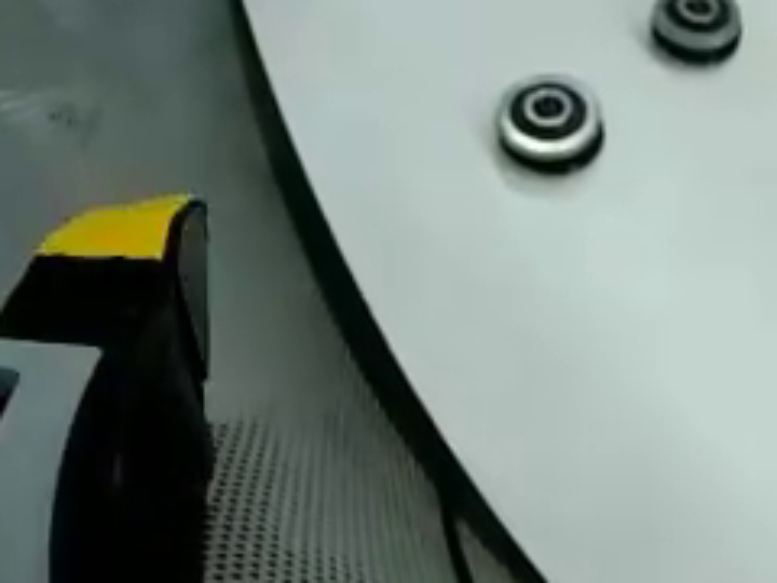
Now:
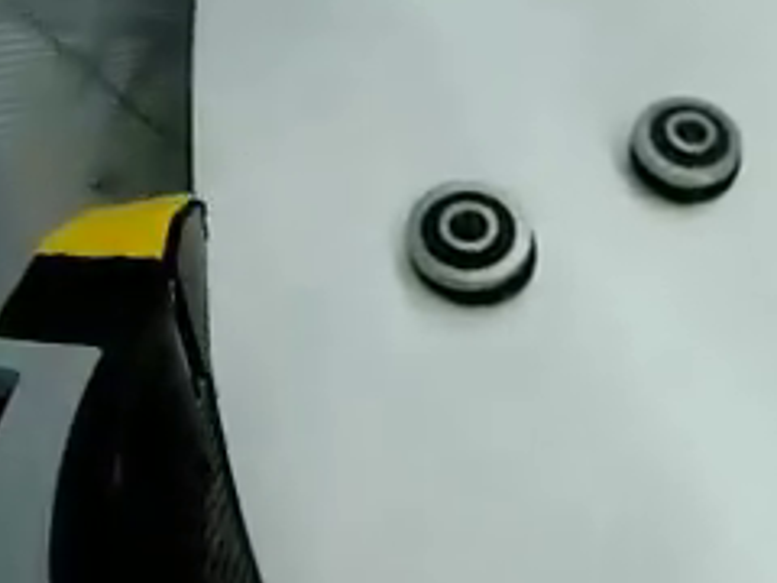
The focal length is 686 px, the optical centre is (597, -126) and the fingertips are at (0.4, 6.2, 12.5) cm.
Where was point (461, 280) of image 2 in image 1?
[549, 151]
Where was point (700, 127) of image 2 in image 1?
[705, 3]
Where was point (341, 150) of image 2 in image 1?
[413, 74]
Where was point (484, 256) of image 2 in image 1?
[564, 129]
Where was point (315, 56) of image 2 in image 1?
[364, 8]
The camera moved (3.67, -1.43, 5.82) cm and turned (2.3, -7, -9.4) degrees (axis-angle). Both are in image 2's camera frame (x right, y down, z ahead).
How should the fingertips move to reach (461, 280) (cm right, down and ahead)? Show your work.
In image 1: (549, 151)
Lens distortion: too large to triangulate
Estimated depth: about 18.3 cm
Right of the camera: about -4.2 cm
Down from the camera: about 12.6 cm
From the fingertips = (right, down, depth) - fingertips = (-4.2, 12.6, 18.3) - (0.4, 6.2, 12.5) = (-4.6, 6.4, 5.8) cm
If I closed now, would that point be between the fingertips? no
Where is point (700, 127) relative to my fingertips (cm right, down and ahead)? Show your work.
In image 1: (705, 3)
Lens distortion: too large to triangulate
Estimated depth: about 25.0 cm
Right of the camera: about 4.0 cm
Down from the camera: about 9.8 cm
From the fingertips = (right, down, depth) - fingertips = (4.0, 9.8, 25.0) - (0.4, 6.2, 12.5) = (3.6, 3.6, 12.5) cm
If I closed now, would that point be between the fingertips? no
